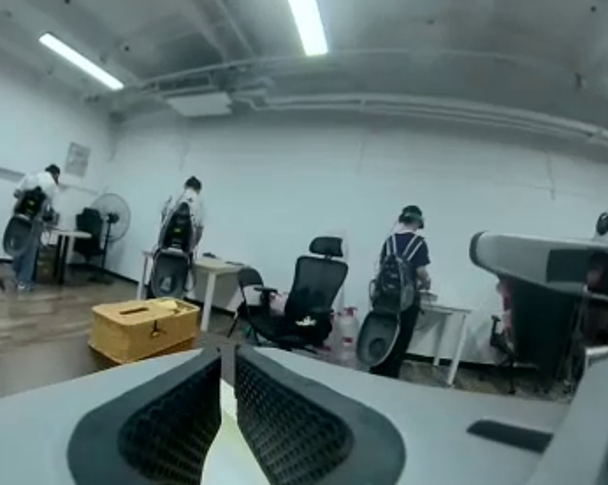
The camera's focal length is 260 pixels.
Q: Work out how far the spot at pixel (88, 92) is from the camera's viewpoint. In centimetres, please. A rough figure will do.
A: 297
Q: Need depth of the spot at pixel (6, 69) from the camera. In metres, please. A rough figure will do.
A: 1.67
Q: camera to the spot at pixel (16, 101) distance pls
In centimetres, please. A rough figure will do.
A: 199
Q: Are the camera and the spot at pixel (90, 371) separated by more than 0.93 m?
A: no
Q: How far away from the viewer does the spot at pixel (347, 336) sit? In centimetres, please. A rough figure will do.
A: 269
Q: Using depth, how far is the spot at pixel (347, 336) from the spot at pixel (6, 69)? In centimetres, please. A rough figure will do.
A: 553
